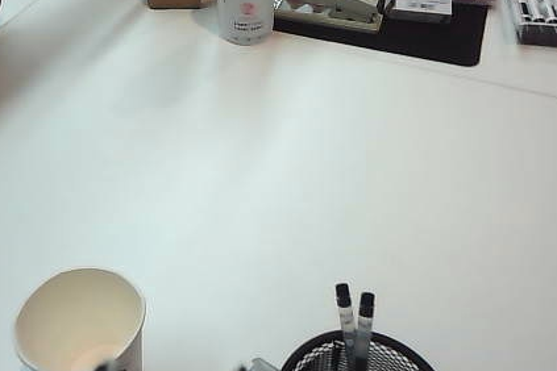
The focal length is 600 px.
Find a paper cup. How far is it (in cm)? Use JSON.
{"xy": [82, 320], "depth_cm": 36.8}
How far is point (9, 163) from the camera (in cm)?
56.7
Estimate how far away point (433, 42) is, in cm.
69.4
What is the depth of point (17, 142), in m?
0.59
